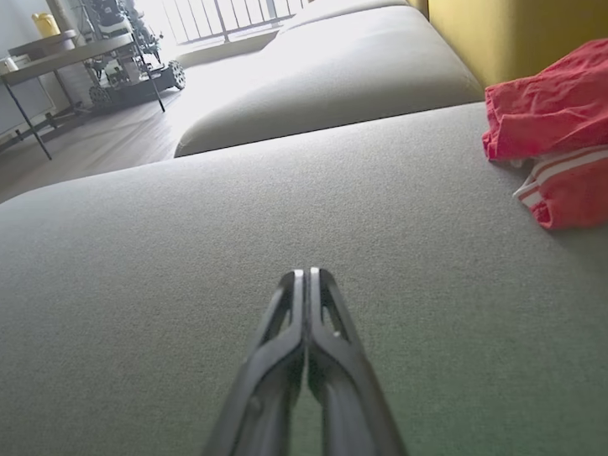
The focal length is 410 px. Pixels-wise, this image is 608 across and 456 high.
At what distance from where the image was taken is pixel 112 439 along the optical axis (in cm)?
22.2

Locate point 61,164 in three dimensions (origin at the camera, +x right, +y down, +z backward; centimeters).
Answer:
(-122.3, -32.2, -205.4)

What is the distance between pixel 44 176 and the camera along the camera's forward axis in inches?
76.99

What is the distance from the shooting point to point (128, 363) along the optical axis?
10.08 inches

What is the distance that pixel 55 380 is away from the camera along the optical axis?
262mm

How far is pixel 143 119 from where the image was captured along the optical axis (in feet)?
7.837

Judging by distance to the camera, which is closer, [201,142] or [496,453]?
[496,453]

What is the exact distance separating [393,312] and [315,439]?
7.9 cm

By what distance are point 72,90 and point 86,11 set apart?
532 millimetres

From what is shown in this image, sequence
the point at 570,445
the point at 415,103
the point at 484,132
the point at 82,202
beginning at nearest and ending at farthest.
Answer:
the point at 570,445 < the point at 484,132 < the point at 82,202 < the point at 415,103

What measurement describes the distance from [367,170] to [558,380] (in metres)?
0.222

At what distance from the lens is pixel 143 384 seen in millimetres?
242

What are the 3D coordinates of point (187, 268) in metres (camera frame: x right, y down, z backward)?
(-0.087, 0.030, -0.312)

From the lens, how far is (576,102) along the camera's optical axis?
288 mm

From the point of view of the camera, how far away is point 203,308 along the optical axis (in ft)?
0.896

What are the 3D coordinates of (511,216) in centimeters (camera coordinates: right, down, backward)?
(13.3, -0.8, -26.8)

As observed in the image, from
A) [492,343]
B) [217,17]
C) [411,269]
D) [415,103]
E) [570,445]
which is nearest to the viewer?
[570,445]

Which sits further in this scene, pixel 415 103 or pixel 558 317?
pixel 415 103

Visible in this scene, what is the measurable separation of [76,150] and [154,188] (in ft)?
6.859

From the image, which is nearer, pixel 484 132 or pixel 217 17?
pixel 484 132

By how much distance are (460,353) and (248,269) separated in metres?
0.147

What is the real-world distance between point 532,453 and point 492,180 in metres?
0.191

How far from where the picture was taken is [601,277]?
0.713 feet
